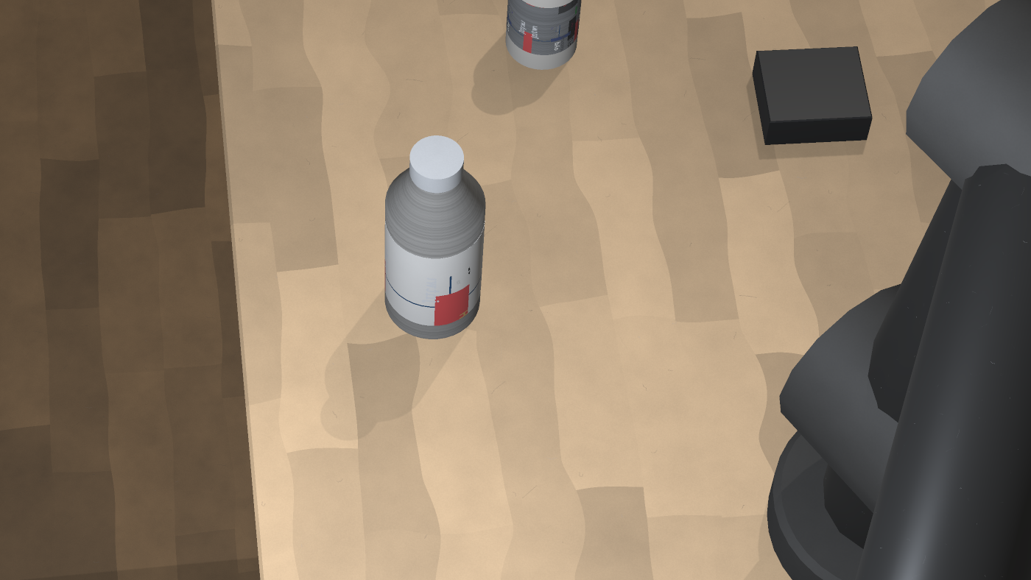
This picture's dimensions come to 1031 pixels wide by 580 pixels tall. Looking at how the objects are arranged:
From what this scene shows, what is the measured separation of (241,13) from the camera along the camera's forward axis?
1.678 metres

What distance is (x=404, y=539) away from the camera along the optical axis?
4.840 feet

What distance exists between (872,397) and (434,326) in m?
0.297

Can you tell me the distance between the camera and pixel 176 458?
2.325 metres

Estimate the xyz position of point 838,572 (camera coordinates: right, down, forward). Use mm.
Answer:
(177, 155, 1436)

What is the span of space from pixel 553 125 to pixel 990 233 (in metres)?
0.503

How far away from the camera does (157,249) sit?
8.027 feet

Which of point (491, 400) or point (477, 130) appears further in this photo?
point (477, 130)

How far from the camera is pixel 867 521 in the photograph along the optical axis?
55.97 inches

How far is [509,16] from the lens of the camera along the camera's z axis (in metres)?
1.642

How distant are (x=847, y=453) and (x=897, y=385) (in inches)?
2.24

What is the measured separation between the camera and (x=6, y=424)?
2.337m

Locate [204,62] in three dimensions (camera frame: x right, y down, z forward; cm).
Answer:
(-30.6, -22.3, 256.9)

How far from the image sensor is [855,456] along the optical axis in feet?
4.483

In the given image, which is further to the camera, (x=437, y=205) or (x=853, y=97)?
(x=853, y=97)

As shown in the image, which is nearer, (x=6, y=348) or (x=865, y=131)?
(x=865, y=131)

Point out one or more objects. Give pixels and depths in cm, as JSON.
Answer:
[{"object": "box", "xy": [811, 96], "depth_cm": 163.0}]

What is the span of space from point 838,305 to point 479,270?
0.730 feet
